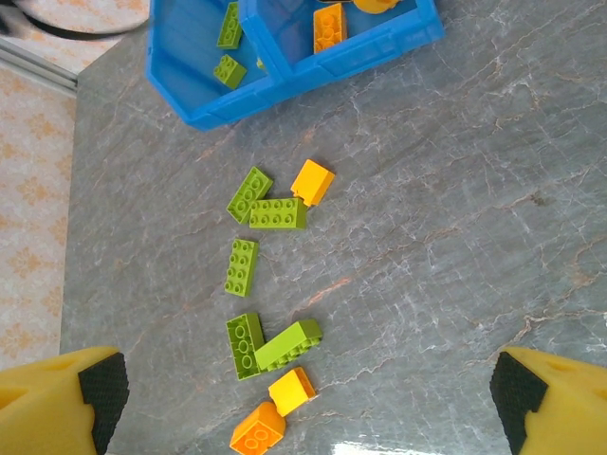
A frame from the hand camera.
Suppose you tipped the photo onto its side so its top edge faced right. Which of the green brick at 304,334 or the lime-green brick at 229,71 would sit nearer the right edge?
the lime-green brick
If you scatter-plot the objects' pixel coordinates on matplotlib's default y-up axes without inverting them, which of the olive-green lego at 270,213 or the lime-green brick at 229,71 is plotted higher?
the olive-green lego
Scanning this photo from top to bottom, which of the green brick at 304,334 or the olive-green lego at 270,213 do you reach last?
the green brick
